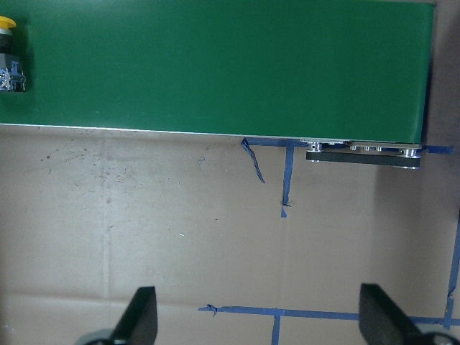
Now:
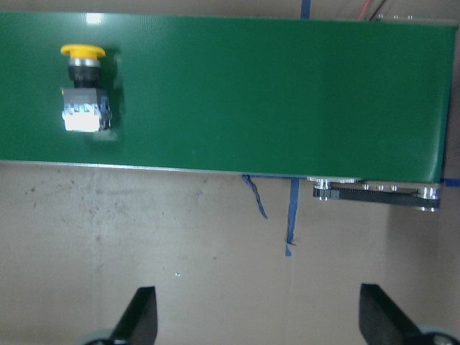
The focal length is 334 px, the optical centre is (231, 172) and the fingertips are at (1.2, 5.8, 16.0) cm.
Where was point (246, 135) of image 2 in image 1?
[247, 100]
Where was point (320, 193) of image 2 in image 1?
[312, 156]
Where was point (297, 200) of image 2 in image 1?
[291, 166]
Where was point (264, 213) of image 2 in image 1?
[261, 178]
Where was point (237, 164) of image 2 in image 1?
[237, 127]
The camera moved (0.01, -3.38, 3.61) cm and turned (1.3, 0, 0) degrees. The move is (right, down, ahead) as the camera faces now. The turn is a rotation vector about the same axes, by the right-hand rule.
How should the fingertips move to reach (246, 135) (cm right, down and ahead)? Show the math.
Match in image 1: (247, 100)
Lens distortion: small
Corrected for the turn = (247, 100) rotated by (-1.3, 0, 0) degrees = (247, 108)
Parallax in y = 108 − 135 = -27 px
Pixels from centre = 108 − 172 = -64 px
Depth = (focal length × move down − pixels from centre × move ahead) ÷ parallax = (334 × (-3.38) − (-64) × 3.61) ÷ (-27) = (-1128.92 − (-231.04)) ÷ (-27) = -897.88 ÷ (-27) = 33.3 cm
Right of the camera = (x − centre x) × depth ÷ focal length = (246 − 231) × 33.3 ÷ 334 = 1.5 cm
Down from the camera = (y − centre y) × depth ÷ focal length = (135 − 172) × 33.3 ÷ 334 = -3.7 cm
From the fingertips = (right, down, depth) − fingertips = (1.5, -3.7, 33.3) − (1.2, 5.8, 16.0) = (0.3, -9.5, 17.3) cm
Between the fingers? no
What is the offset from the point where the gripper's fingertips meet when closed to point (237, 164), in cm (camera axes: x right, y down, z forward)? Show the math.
Match in image 1: (237, 127)
Lens distortion: small
Corrected for the turn = (237, 127) rotated by (-1.3, 0, 0) degrees = (237, 135)
Parallax in y = 135 − 164 = -29 px
Pixels from centre = 135 − 172 = -37 px
Depth = (focal length × move down − pixels from centre × move ahead) ÷ parallax = (334 × (-3.38) − (-37) × 3.61) ÷ (-29) = (-1128.92 − (-133.57)) ÷ (-29) = -995.35 ÷ (-29) = 34.3 cm
Right of the camera = (x − centre x) × depth ÷ focal length = (237 − 231) × 34.3 ÷ 334 = 0.6 cm
Down from the camera = (y − centre y) × depth ÷ focal length = (164 − 172) × 34.3 ÷ 334 = -0.8 cm
From the fingertips = (right, down, depth) − fingertips = (0.6, -0.8, 34.3) − (1.2, 5.8, 16.0) = (-0.6, -6.6, 18.3) cm
Between the fingers? no
